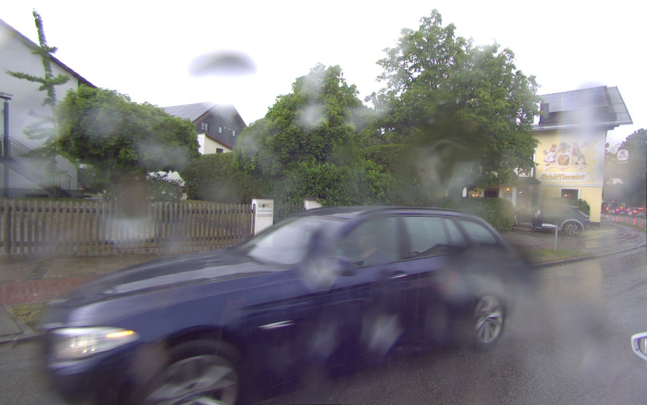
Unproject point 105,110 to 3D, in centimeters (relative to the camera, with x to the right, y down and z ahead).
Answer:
(-641, -265, 965)

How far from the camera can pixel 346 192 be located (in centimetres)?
1028

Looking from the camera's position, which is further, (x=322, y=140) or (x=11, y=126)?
(x=11, y=126)

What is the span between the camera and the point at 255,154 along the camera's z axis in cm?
970

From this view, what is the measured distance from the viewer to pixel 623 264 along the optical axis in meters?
8.92

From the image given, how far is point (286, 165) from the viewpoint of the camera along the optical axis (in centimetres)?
985

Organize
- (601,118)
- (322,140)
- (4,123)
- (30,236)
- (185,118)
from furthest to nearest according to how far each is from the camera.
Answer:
(601,118), (4,123), (185,118), (322,140), (30,236)

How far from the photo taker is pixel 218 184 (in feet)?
68.4

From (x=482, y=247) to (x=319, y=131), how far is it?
658 cm

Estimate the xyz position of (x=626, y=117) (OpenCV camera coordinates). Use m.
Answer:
(19.34, -5.37, 21.34)

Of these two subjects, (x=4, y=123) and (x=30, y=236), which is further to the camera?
(x=4, y=123)

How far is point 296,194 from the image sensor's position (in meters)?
9.74

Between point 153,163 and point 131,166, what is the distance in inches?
29.6

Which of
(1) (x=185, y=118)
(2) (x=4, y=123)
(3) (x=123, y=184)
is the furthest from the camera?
(2) (x=4, y=123)

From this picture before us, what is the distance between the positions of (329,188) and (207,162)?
13.9 m

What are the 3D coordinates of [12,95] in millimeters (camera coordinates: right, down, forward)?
(-15667, -5255, 16571)

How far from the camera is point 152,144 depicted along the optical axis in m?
10.3

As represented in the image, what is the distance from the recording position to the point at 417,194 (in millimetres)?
12362

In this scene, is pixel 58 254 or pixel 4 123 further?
pixel 4 123

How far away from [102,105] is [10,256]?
5039 millimetres

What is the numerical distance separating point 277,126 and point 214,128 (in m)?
35.8

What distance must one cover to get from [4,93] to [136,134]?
1227cm

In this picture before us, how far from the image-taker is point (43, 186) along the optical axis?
17.3 m
